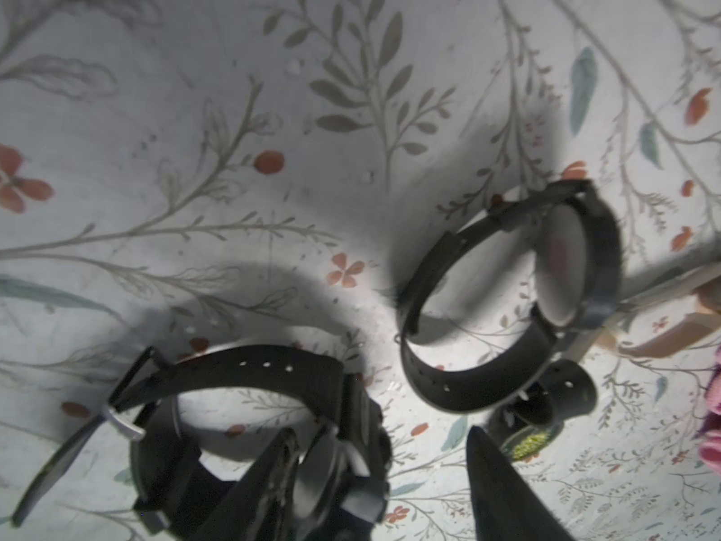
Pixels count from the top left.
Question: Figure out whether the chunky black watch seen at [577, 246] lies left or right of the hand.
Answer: right

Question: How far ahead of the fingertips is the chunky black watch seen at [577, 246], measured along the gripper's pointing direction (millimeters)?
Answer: 16 millimeters

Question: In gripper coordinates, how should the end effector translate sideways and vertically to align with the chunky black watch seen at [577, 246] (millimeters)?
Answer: right 56 millimeters; up 55 millimeters

